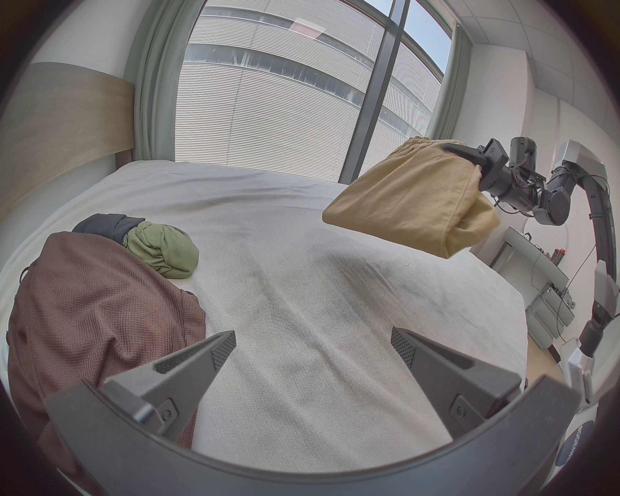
The scene depth at pixel [403, 129] is 1.268m.
Straight-line distance, pixel [238, 335] to pixel [391, 266]: 0.355m.
Going straight from pixel [245, 377] to pixel [292, 292] covers 0.133m.
From pixel [348, 96] to pixel [170, 179] it is 1.394m.
Between pixel [245, 377] and pixel [238, 335], the nearer to the camera turns out to be pixel [245, 377].
The picture puts pixel [292, 292] at a depth of 0.246m.
From the lens, pixel [348, 96] is about 1.038m away.
